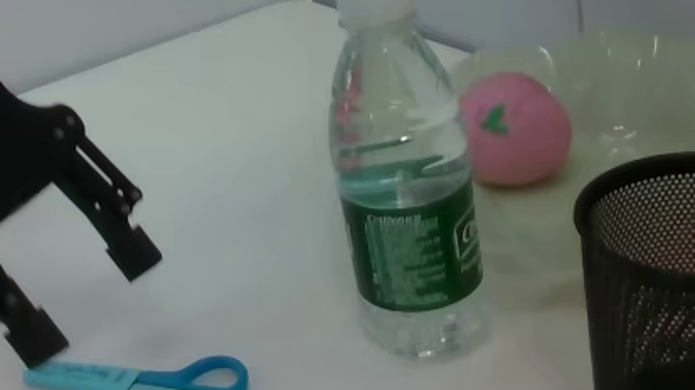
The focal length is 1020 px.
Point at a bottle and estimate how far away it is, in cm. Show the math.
Pixel: (397, 138)
Endpoints: (335, 171), (465, 153)
Span in the image = √((465 - 335)² + (171 - 153)²) = 131 px
Actual span ≈ 5.6 cm
Distance from the camera = focal length · actual span / span in the image = 1020 · 5.6 / 131 = 43.6 cm
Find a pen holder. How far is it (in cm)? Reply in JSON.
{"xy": [670, 226], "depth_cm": 39.4}
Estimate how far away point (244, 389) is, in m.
0.471
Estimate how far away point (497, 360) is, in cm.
45.9
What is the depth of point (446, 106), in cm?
43.1
